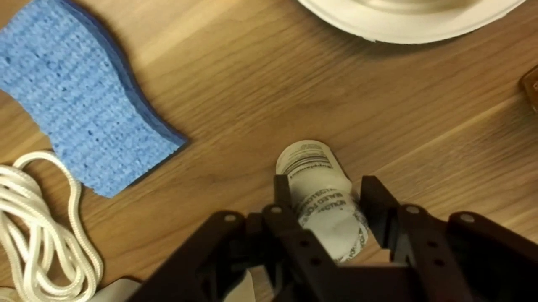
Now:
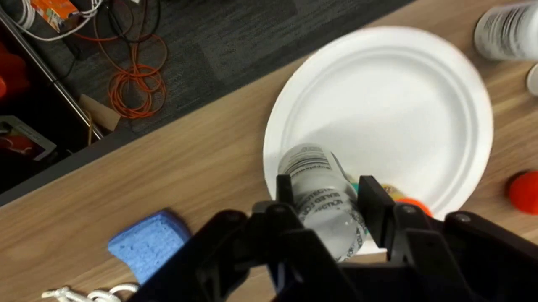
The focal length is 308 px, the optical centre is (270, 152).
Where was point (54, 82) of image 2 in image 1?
hidden
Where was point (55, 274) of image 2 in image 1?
out of view
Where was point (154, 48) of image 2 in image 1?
out of view
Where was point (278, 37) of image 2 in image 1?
out of view
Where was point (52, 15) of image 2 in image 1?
out of view
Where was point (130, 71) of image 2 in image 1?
hidden
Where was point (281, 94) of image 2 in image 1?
out of view
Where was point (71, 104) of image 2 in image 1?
hidden
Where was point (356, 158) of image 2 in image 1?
out of view
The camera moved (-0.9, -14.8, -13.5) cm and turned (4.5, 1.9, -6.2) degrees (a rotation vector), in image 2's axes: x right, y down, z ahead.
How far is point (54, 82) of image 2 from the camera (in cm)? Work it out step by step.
In image 1: hidden, so can't triangulate
Depth by eye ≈ 120.7 cm
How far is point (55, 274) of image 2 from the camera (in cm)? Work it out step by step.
In image 1: out of view, so can't triangulate
Depth by eye ≈ 33.8 cm
